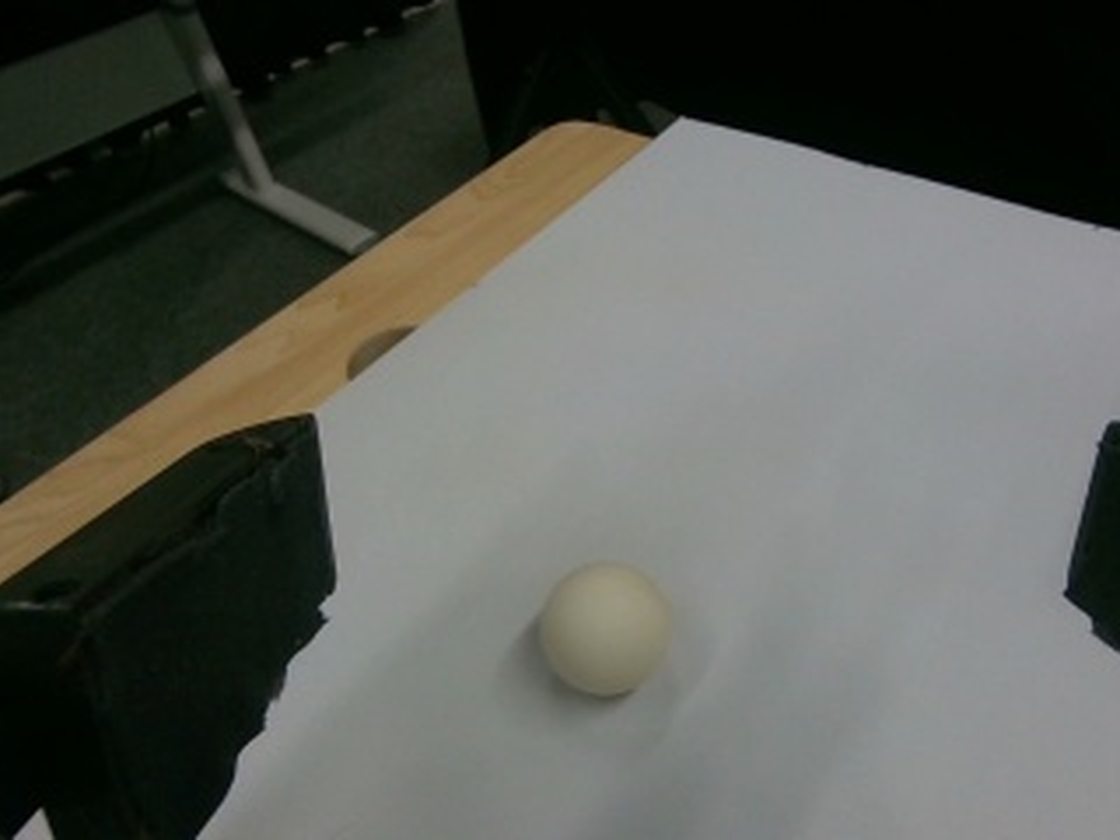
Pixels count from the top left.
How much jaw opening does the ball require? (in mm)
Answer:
41 mm
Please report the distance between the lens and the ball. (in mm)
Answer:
218 mm
